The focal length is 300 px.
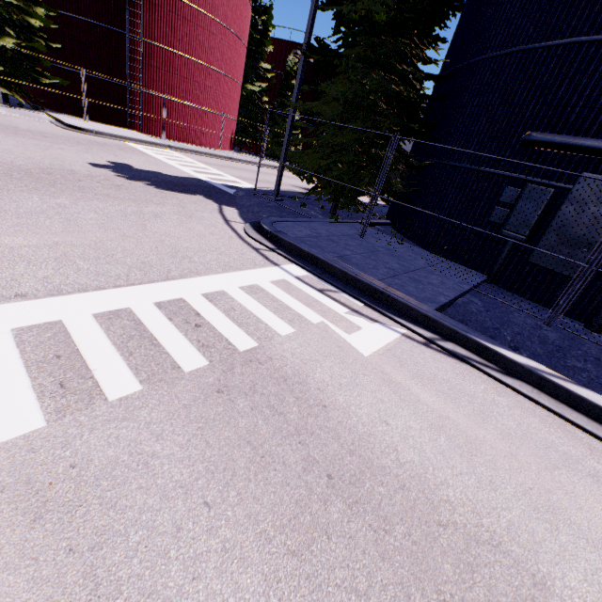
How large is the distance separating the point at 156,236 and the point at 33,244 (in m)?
1.96

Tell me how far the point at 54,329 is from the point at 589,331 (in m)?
10.5

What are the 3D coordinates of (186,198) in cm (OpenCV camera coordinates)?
(-365, -329, 962)

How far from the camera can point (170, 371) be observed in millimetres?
3066

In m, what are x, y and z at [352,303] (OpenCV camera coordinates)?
(0.96, 0.04, 5.64)

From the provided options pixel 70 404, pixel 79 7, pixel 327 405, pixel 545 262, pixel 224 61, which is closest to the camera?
pixel 70 404

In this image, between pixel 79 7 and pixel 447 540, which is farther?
pixel 79 7

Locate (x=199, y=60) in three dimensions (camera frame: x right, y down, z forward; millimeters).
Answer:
(-8068, -19175, 24016)

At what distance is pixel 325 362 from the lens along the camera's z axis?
3836 mm

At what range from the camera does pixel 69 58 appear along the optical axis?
21.3m

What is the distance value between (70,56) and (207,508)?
1219 inches

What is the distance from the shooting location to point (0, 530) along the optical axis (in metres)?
1.71

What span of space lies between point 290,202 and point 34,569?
1271cm

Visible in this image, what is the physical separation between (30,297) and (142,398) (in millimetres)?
2130

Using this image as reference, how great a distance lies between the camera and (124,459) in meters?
2.21

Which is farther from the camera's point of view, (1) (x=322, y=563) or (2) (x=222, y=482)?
(2) (x=222, y=482)

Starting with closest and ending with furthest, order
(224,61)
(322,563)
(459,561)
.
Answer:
(322,563)
(459,561)
(224,61)

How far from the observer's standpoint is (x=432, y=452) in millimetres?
2977

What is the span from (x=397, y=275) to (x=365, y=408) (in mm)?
4419

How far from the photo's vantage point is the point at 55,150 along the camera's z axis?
36.2ft

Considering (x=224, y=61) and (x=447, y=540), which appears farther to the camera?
(x=224, y=61)

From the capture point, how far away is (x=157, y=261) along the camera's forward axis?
203 inches

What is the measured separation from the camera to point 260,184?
16266 mm
